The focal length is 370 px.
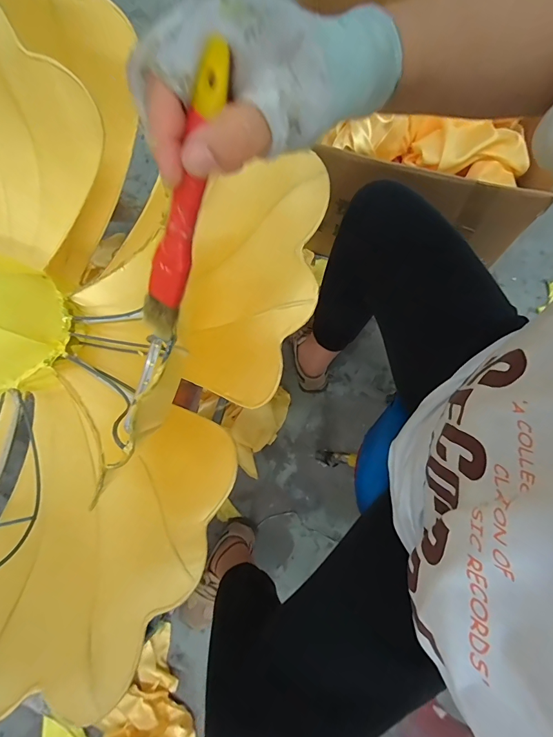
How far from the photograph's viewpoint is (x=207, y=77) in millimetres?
159

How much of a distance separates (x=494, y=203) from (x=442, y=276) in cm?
32.8

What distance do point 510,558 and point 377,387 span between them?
736mm

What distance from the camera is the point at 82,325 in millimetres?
571

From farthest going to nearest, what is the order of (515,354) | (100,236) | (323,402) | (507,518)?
(323,402) → (100,236) → (515,354) → (507,518)

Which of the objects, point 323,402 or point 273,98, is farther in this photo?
point 323,402

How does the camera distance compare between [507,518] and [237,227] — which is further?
[237,227]

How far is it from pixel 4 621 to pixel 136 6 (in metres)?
1.92

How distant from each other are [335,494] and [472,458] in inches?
26.07

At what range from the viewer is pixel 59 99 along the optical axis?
381 millimetres

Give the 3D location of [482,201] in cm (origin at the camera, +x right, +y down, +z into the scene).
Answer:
(42.5, -34.5, 77.1)

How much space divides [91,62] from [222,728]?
2.702 ft

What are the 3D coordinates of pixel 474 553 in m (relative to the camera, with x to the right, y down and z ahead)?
(0.118, 0.110, 0.223)

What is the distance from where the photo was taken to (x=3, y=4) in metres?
0.45

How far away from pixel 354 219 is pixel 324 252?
42.7 centimetres

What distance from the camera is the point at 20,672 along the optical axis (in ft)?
1.18

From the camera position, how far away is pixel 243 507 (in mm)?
874

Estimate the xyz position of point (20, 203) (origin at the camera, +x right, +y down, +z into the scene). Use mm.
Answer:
(-339, -220, 497)

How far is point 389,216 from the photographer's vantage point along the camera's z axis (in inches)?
22.87

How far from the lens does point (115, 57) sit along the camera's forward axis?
18.92 inches

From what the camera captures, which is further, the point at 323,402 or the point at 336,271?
the point at 323,402

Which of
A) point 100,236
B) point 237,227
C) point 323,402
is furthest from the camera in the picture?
point 323,402

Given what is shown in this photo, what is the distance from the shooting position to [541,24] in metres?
0.20
